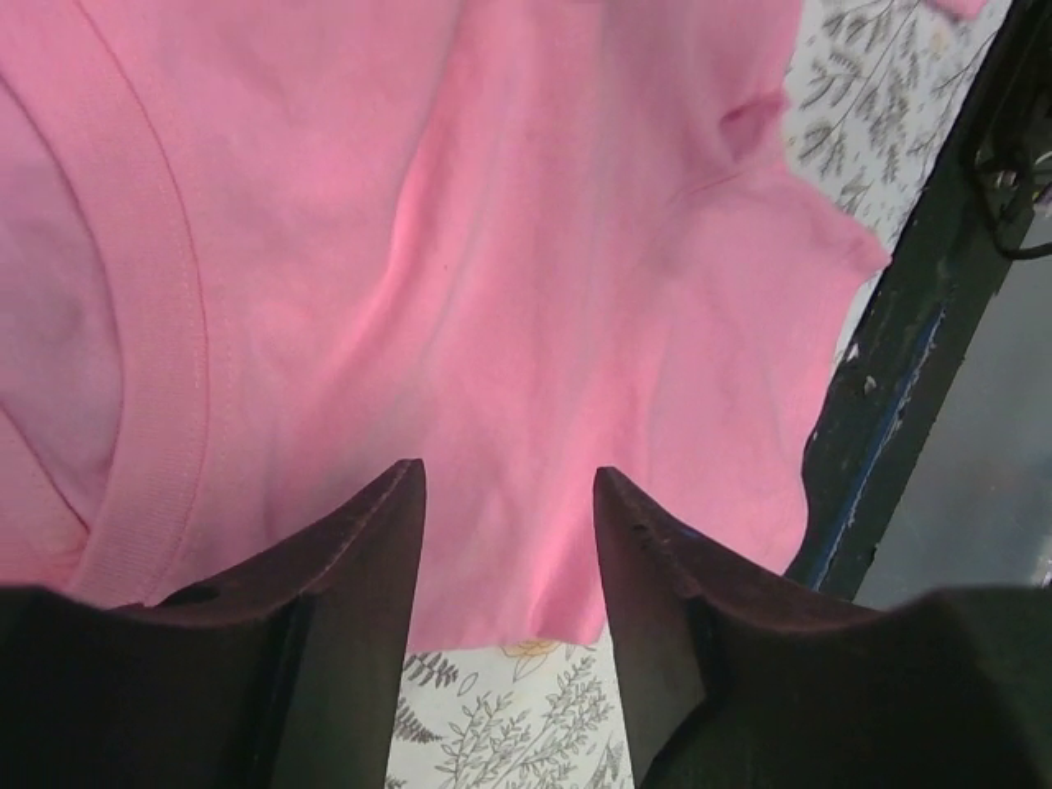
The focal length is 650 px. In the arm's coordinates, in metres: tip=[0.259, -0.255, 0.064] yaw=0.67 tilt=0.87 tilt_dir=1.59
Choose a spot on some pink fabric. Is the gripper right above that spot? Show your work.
Pink fabric: pixel (322, 242)
Going straight down, the gripper lands at: (423, 437)
Offset right in the image ≈ -0.025 m
Offset up in the image ≈ 0.053 m
Image right, in the arm's axes = (cos(yaw), sin(yaw)) = (cos(0.67), sin(0.67)) = (0.784, 0.621)
Image up, in the arm's axes = (-sin(yaw), cos(yaw)) = (-0.621, 0.784)
Move = offset right · image right + offset up · image up = -0.025 · (0.784, 0.621) + 0.053 · (-0.621, 0.784) = (-0.053, 0.026) m
Goal = tip + move = (0.259, -0.255) + (-0.053, 0.026) = (0.206, -0.229) m
Distance to move = √((-0.053)² + 0.026²) = 0.059 m
Lined up (within 0.02 m)? 0.059 ≥ 0.02, so no
